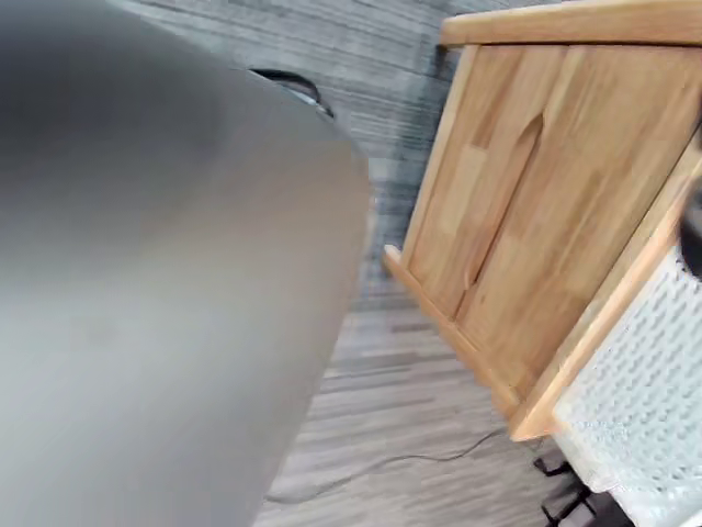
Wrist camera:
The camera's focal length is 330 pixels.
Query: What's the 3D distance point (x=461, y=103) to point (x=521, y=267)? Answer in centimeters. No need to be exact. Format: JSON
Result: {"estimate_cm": 29}
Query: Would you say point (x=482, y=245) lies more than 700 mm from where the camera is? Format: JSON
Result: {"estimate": false}
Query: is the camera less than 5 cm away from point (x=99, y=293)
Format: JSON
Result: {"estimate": false}
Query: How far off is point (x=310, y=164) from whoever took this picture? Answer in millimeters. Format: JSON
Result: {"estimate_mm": 160}
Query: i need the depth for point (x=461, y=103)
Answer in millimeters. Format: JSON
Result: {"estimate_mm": 521}
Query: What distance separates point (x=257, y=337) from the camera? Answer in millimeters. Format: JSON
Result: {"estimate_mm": 127}
